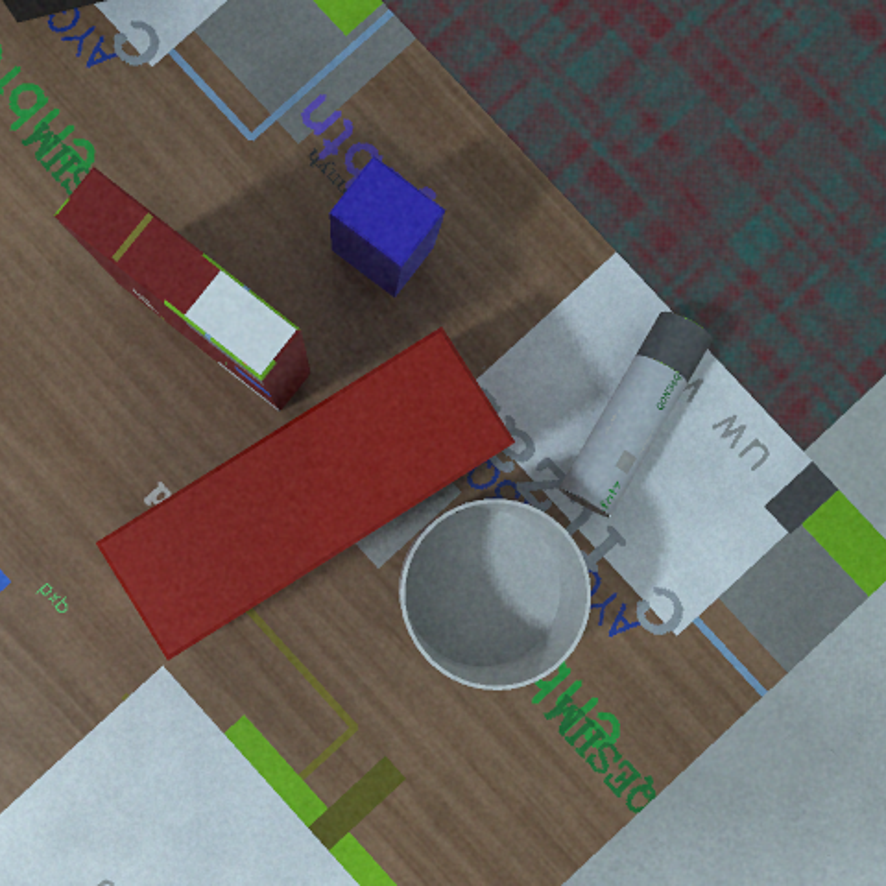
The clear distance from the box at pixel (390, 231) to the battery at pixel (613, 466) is 73 mm.
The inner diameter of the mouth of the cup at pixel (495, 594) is 52 mm.
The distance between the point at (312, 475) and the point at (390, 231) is 72 mm.
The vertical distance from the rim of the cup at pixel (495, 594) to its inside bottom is 36 mm.
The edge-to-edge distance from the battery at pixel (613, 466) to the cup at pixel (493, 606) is 13 mm.
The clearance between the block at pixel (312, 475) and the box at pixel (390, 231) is 20 mm.
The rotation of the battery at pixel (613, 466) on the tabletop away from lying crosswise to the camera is 60 deg.
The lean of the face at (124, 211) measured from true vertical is 90 deg.
